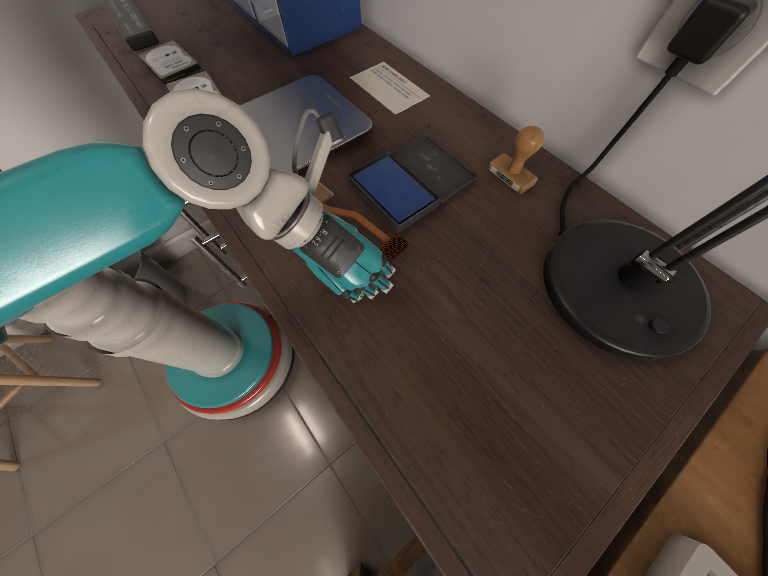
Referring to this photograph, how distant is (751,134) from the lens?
268 mm

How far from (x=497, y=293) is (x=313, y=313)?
0.211 m

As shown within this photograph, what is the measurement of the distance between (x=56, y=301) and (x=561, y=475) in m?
0.684

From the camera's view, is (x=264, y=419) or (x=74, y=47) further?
(x=264, y=419)

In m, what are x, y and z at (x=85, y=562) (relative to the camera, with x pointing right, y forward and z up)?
(-0.874, 0.824, -0.804)

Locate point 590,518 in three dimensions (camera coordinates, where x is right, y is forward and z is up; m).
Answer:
(0.175, 0.239, -0.195)

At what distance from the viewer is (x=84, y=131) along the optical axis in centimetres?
78.1

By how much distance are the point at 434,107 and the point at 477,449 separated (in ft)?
1.602

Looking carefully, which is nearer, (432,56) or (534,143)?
(534,143)

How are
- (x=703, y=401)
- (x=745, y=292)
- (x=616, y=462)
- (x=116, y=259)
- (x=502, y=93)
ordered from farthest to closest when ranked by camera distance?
1. (x=502, y=93)
2. (x=745, y=292)
3. (x=703, y=401)
4. (x=616, y=462)
5. (x=116, y=259)

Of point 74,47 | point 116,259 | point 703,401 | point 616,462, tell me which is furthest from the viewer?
point 74,47

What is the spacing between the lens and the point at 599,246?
1.071ft

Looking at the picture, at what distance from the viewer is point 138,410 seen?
99.2 cm

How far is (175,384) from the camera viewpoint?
0.865 meters

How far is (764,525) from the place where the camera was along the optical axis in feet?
0.842

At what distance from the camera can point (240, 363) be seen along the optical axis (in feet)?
2.925

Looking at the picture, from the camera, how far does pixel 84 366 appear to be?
41.55 inches

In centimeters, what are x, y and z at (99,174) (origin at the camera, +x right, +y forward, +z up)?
(-13.1, 12.9, 5.2)

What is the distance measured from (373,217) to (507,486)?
0.318 meters

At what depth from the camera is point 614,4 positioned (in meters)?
0.290

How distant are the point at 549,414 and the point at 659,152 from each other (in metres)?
0.329

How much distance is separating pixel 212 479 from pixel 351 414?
957 millimetres

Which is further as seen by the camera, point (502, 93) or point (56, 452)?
point (56, 452)
